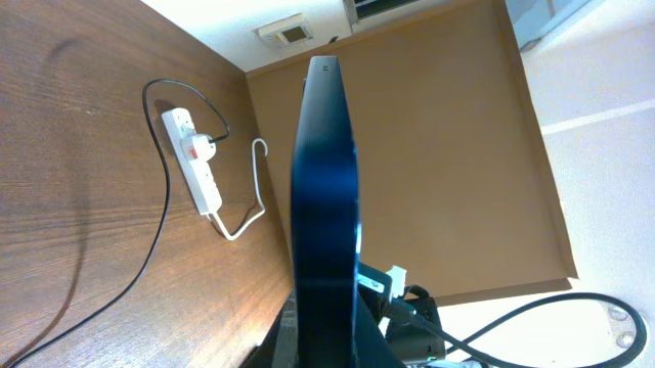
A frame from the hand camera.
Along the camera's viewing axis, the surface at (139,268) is 47 cm out.
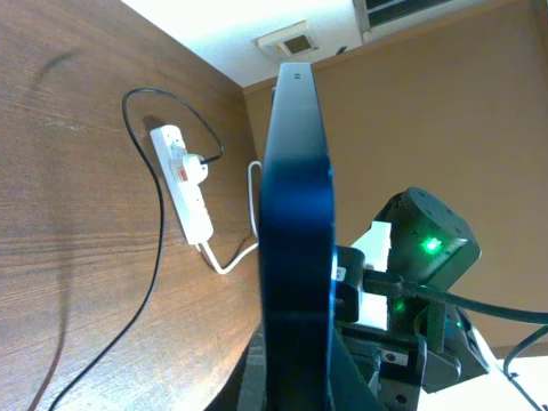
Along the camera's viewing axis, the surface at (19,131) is 41 cm out.
